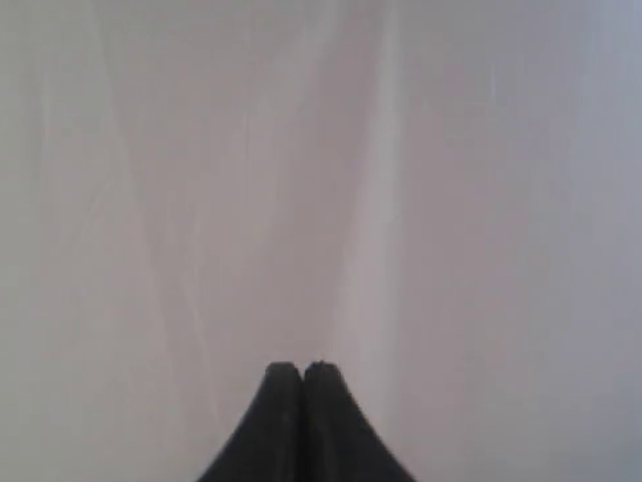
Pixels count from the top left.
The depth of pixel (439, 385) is 0.723m.
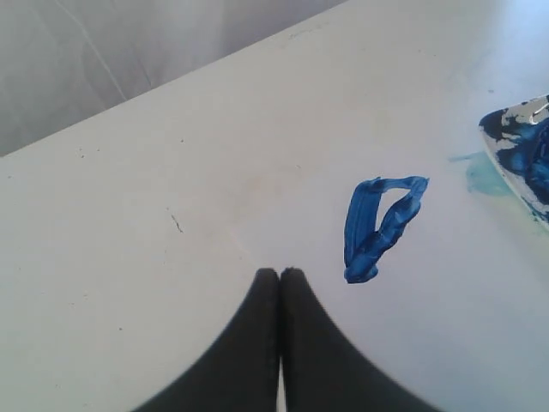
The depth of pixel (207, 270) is 0.407m.
